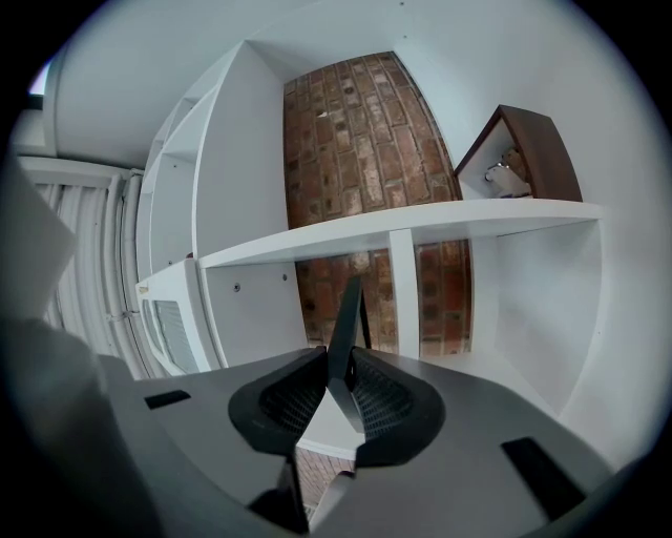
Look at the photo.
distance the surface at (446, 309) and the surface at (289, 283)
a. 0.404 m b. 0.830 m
a
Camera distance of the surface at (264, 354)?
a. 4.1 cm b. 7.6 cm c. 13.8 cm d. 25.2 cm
d
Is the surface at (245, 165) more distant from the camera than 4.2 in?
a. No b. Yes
b
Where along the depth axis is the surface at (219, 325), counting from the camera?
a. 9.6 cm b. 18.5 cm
b
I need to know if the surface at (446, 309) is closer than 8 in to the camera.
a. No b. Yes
a
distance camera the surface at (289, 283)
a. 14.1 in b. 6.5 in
a
